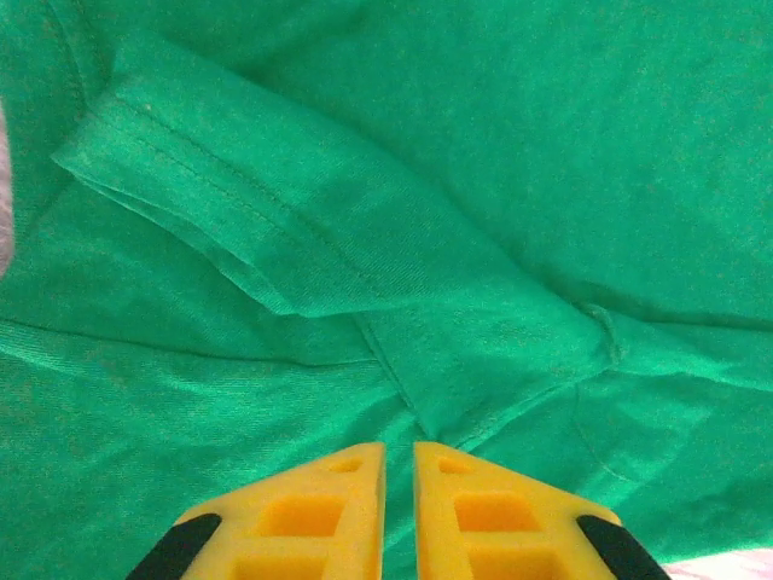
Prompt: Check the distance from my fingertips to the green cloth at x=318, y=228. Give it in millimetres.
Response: 78

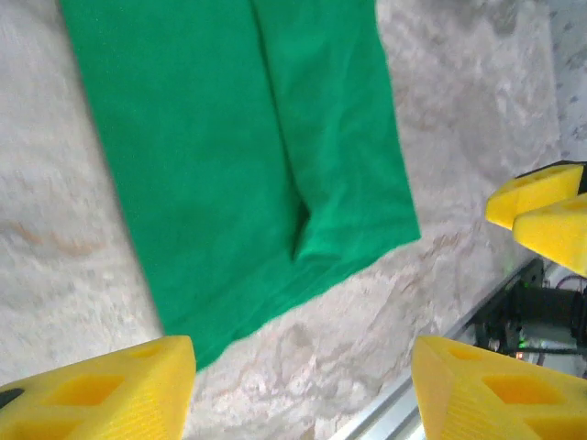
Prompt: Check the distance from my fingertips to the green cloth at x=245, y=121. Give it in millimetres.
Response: 138

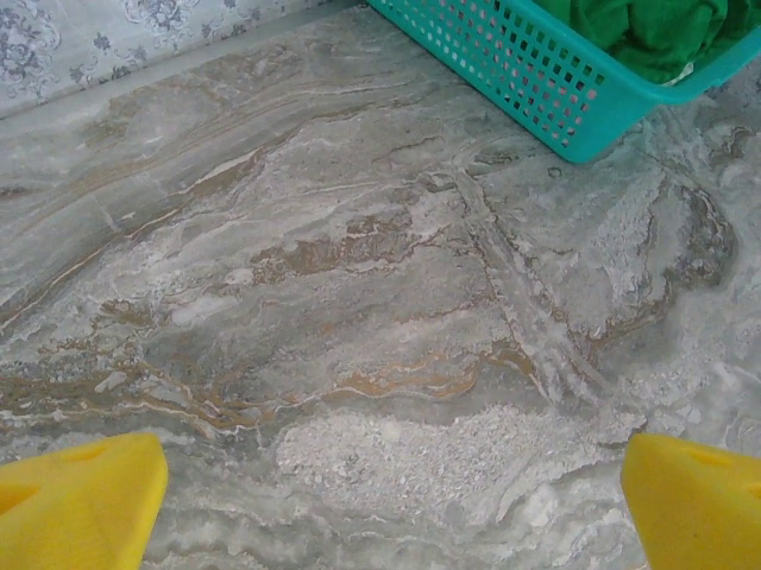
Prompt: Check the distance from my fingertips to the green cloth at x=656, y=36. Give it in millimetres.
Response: 356

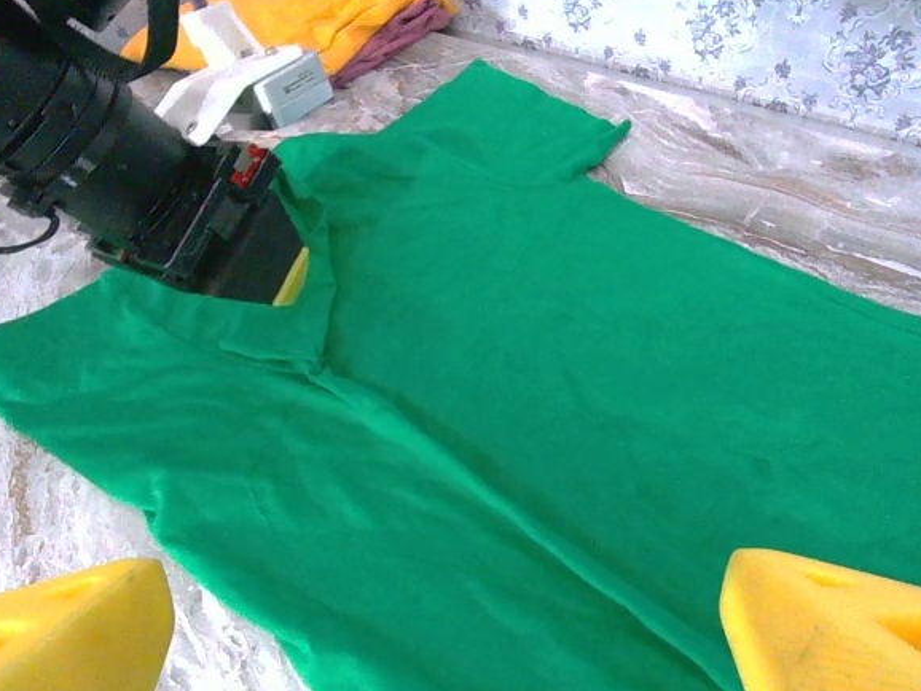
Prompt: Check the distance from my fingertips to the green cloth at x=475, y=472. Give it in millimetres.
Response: 209

